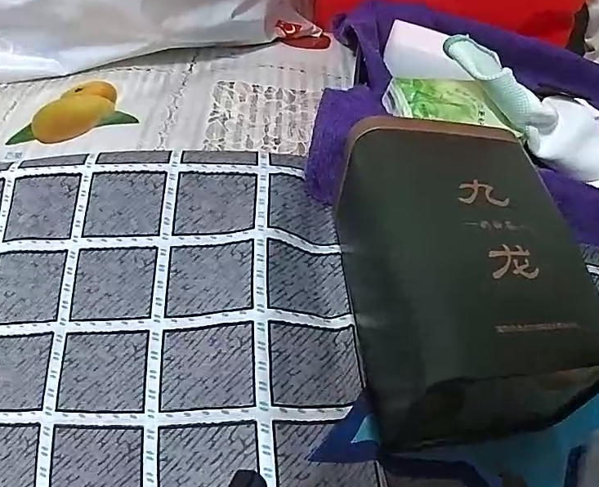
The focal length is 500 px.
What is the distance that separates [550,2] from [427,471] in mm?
391

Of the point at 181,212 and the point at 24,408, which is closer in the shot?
the point at 24,408

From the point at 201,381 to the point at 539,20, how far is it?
0.40 m

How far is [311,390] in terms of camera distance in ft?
0.60

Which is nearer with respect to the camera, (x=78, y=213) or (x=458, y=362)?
(x=458, y=362)

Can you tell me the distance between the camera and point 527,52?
1.228 ft

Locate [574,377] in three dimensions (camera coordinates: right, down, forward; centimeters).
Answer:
(8.7, 4.0, 13.8)

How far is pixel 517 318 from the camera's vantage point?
14.0 cm

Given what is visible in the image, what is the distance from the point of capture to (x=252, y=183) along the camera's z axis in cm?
23.6

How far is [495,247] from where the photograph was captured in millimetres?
159

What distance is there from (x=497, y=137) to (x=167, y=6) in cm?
22.4

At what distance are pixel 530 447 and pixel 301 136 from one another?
0.21 metres

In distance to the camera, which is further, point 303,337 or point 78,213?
point 78,213

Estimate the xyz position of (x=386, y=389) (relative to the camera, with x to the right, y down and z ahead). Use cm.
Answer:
(2.9, 4.8, 16.0)

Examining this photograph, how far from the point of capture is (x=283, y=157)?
0.819 ft

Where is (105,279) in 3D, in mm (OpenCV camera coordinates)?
(-84, 12, 205)

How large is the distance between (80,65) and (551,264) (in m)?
0.33

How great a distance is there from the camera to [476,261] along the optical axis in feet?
0.50

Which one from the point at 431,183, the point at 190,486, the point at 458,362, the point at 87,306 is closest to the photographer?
the point at 458,362

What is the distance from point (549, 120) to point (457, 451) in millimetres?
195

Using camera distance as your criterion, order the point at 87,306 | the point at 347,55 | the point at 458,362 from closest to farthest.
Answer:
the point at 458,362 → the point at 87,306 → the point at 347,55

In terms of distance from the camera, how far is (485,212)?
0.555 feet

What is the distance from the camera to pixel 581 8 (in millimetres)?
386
